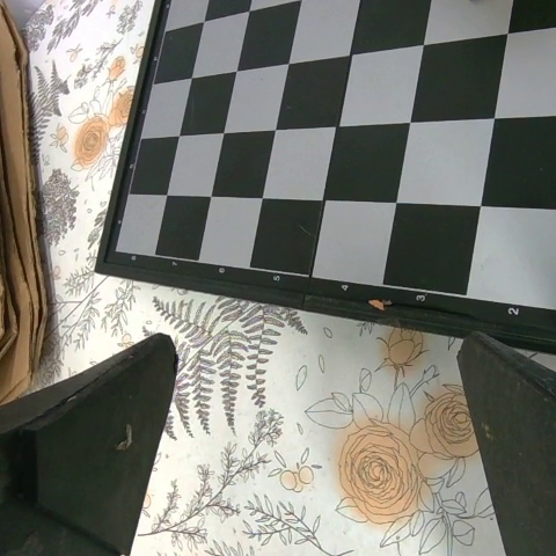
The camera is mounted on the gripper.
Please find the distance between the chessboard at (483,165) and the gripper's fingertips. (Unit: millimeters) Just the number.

103

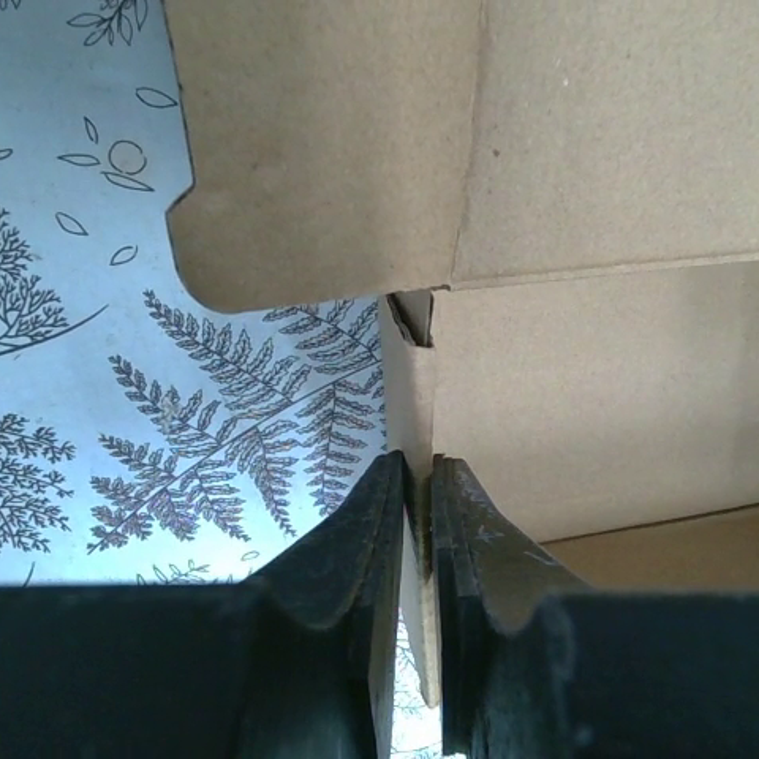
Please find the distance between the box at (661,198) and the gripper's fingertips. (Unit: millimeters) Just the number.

73

